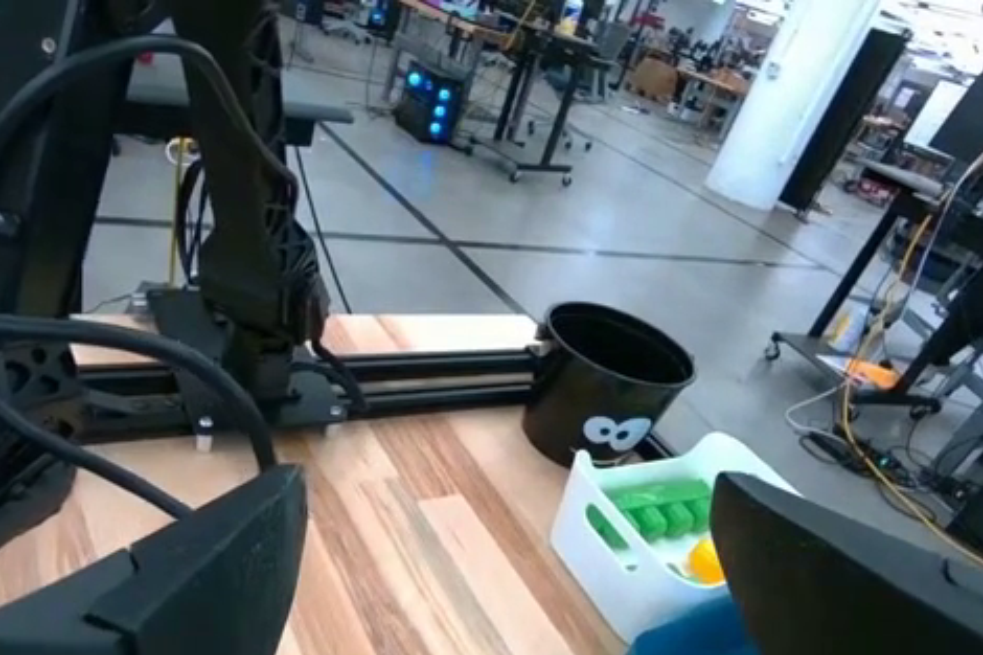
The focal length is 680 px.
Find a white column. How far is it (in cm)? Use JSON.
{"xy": [820, 32], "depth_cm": 498.7}
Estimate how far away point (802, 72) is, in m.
5.184
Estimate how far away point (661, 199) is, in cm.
569.5
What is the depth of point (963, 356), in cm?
320.2
